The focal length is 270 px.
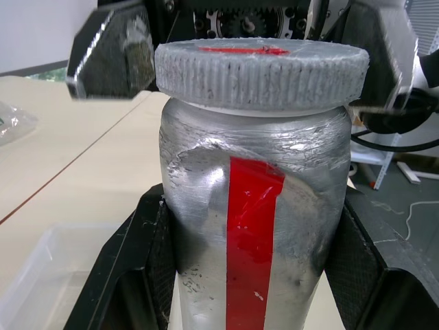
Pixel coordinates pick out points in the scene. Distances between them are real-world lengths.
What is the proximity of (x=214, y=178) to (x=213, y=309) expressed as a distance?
0.043 meters

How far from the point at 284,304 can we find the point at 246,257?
0.86 inches

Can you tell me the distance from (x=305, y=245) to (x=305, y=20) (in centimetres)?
8.1

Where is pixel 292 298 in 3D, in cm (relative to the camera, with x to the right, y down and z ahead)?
(2.0, 3.7, 7.5)

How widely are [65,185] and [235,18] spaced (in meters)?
0.272

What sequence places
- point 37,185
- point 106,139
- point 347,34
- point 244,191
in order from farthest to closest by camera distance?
point 106,139
point 37,185
point 347,34
point 244,191

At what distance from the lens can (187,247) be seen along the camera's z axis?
74mm

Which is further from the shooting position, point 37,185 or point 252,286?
point 37,185

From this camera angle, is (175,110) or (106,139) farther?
(106,139)

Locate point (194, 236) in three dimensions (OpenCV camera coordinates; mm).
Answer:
(-6, 18, 70)

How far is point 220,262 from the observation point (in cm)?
7.0

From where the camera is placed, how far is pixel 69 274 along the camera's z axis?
0.635 feet

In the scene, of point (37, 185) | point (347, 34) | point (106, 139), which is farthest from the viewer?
point (106, 139)

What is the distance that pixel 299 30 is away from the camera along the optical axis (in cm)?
10.2

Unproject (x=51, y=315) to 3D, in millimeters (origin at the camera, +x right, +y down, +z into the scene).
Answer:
(-106, 94, 169)

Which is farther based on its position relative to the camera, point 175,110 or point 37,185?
point 37,185

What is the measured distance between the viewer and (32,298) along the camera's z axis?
17.6cm

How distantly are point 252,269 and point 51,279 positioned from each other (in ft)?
0.600

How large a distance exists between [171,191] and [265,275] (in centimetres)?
3.2

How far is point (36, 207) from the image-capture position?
263 millimetres

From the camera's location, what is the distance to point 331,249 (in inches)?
3.03

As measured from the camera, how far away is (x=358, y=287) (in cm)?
6.3

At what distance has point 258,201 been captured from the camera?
61mm
